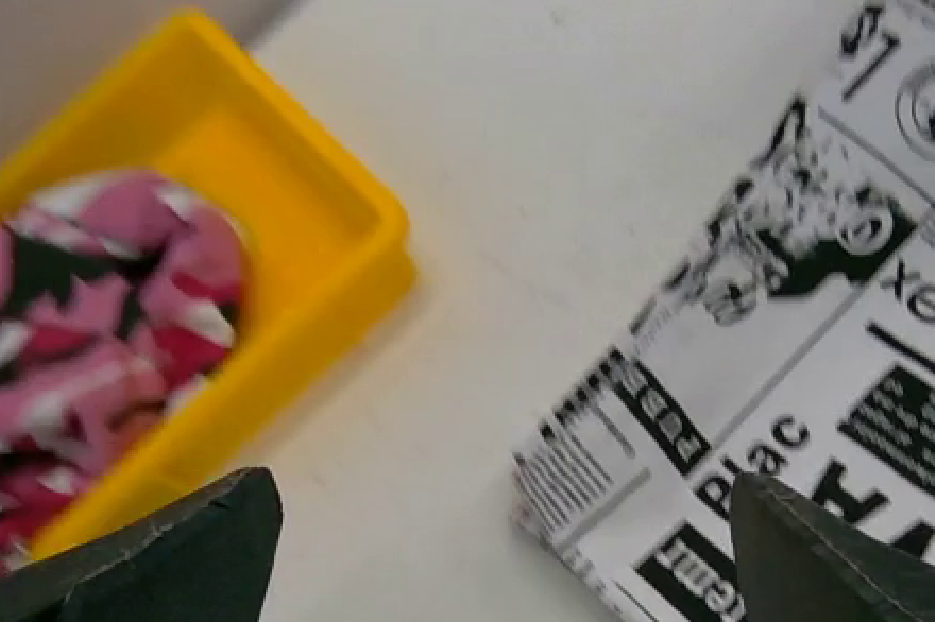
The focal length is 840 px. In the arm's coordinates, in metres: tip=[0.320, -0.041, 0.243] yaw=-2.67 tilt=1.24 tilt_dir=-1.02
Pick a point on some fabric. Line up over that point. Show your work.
Fabric: at (32, 338)
Going straight down, the gripper lands at: (635, 610)
Error right in the image ~ -0.307 m
Error up in the image ~ 0.141 m
Image right, in the arm's axes = (cos(yaw), sin(yaw)) = (cos(-2.67), sin(-2.67)) = (-0.891, -0.454)
Image up, in the arm's axes = (-sin(yaw), cos(yaw)) = (0.454, -0.891)
Move = error right * image right + error up * image up = -0.307 * (-0.891, -0.454) + 0.141 * (0.454, -0.891) = (0.338, 0.014) m
Goal = tip + move = (0.320, -0.041) + (0.338, 0.014) = (0.658, -0.027) m
Length of the move = sqrt(0.338**2 + 0.014**2) = 0.338 m
Already lined up (within 0.02 m)? 0.338 >= 0.02, so no
